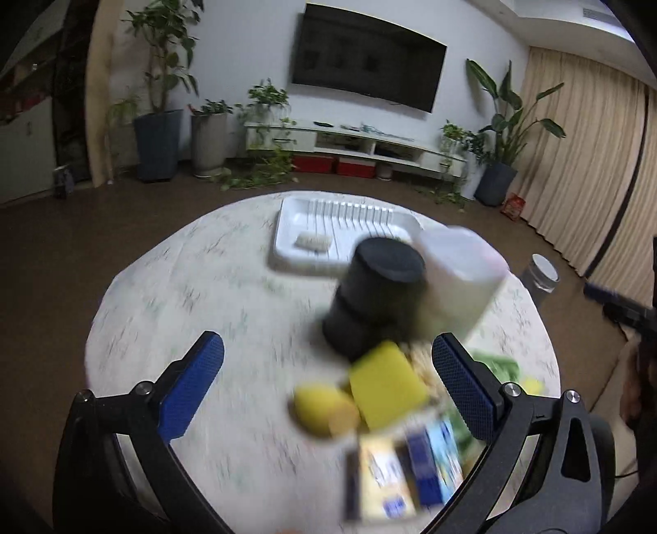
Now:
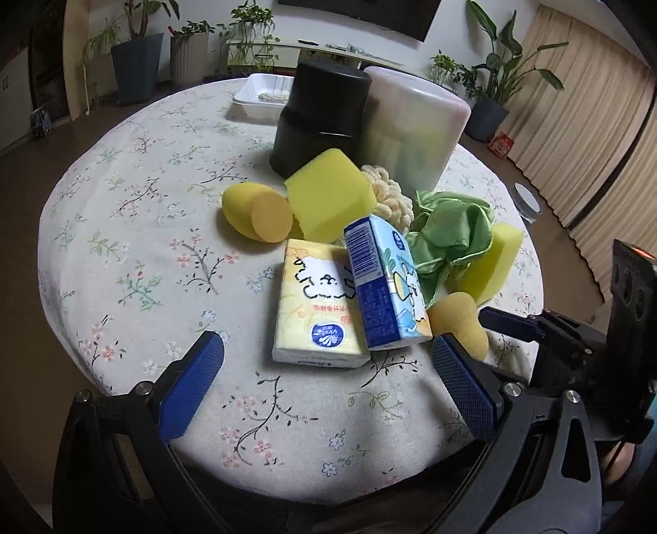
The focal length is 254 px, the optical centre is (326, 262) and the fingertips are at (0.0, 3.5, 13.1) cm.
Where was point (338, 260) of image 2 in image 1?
[399, 453]
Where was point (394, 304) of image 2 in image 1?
[441, 489]
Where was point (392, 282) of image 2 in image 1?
[440, 476]
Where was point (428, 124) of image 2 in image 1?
[470, 299]
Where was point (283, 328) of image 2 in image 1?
[366, 510]
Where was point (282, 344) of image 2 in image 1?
[366, 519]
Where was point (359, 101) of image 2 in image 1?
[412, 295]
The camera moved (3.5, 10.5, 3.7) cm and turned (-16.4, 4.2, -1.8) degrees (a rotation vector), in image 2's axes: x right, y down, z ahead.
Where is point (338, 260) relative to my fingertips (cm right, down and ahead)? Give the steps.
Same point in image 1: (399, 453)
Lens distortion: too large to triangulate
Depth by eye: about 16.0 cm
Right of the camera = (x - centre x) * depth / focal length = (338 - 326) * 16.0 / 254 = 0.8 cm
Down from the camera = (y - centre y) * depth / focal length = (260 - 262) * 16.0 / 254 = -0.1 cm
Offset = (right, down, depth) - fingertips = (0.8, -0.1, 16.0) - (0.0, 3.5, 13.1) = (0.8, -3.6, 2.9) cm
Between the fingers? no
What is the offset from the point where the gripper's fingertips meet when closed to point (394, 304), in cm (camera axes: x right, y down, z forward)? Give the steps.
Same point in image 1: (441, 489)
Lens distortion: too large to triangulate
Depth by eye: about 12.0 cm
Right of the camera = (x - centre x) * depth / focal length = (394 - 326) * 12.0 / 254 = 3.2 cm
Down from the camera = (y - centre y) * depth / focal length = (304 - 262) * 12.0 / 254 = 2.0 cm
Offset = (right, down, depth) - fingertips = (3.2, 2.0, 12.0) - (0.0, 3.5, 13.1) = (3.2, -1.5, -1.1) cm
Between the fingers? maybe
